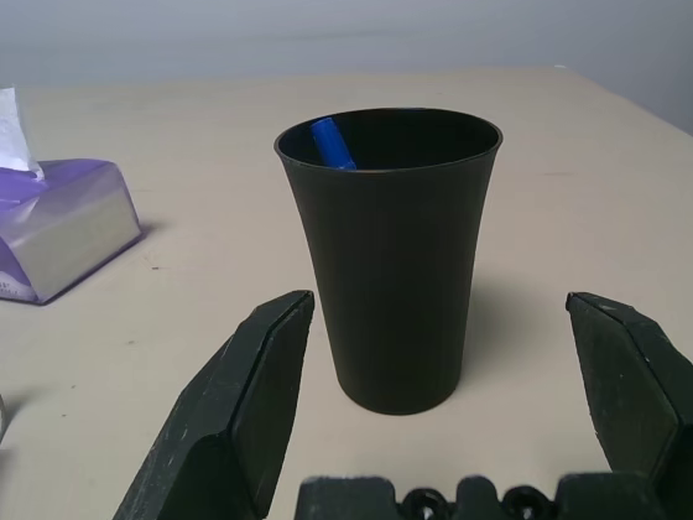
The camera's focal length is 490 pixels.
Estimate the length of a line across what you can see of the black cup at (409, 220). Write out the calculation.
True span ≈ 13.1 cm
Edge pixels: (379, 109), (455, 388)
Span in the image = √((455 − 379)² + (388 − 109)²) = 289 px
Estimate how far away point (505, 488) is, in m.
0.18
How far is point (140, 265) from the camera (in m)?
0.34
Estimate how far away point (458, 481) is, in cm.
18.5
